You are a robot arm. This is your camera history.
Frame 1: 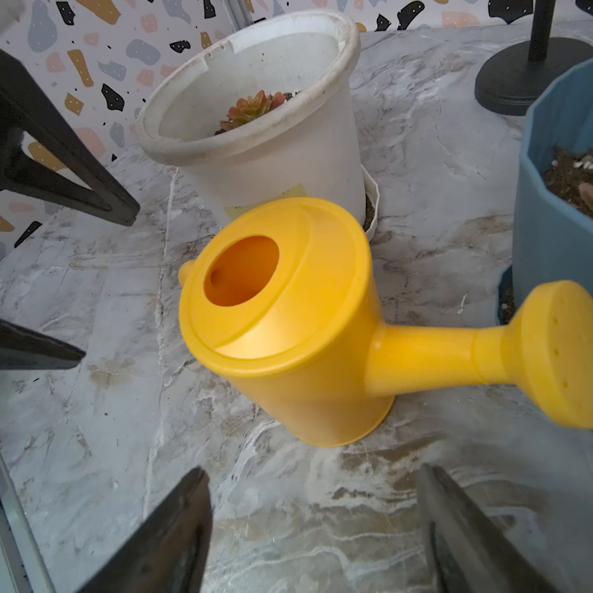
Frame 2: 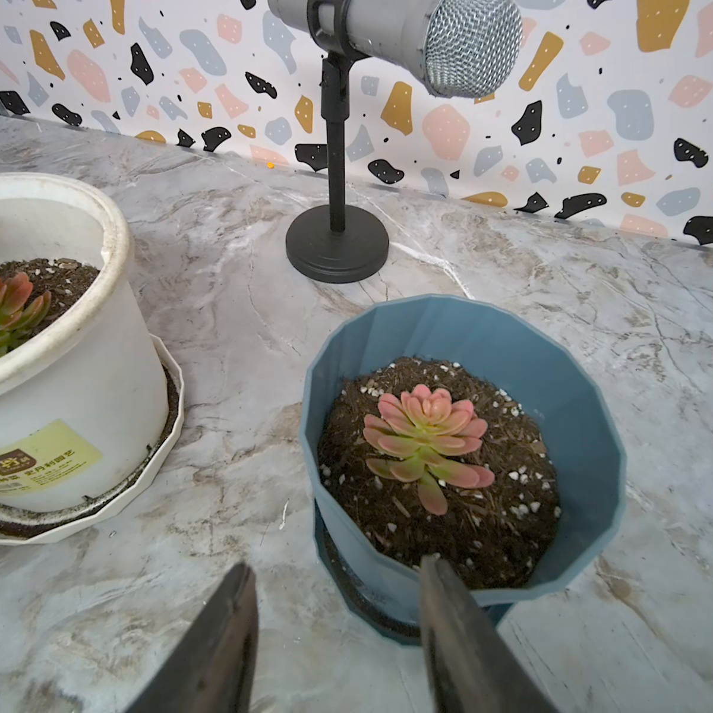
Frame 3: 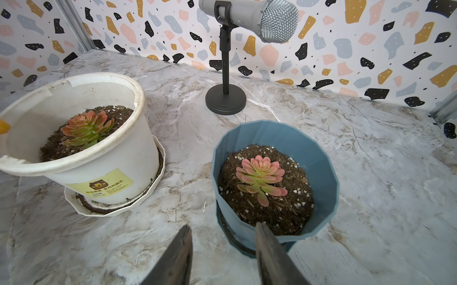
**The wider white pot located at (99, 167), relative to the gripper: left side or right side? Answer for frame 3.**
Left, I think.

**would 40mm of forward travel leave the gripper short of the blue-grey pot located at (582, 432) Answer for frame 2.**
yes

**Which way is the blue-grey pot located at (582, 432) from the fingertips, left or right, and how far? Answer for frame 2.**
113mm right, approximately.

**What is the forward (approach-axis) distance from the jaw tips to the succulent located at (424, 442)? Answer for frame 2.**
96mm in the pointing direction.

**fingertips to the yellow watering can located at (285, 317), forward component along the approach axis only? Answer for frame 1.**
53mm.

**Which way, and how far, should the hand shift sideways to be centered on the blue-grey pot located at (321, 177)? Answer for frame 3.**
Maybe 115mm right.

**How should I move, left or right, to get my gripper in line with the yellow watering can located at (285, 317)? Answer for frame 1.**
Left, judging by the image.

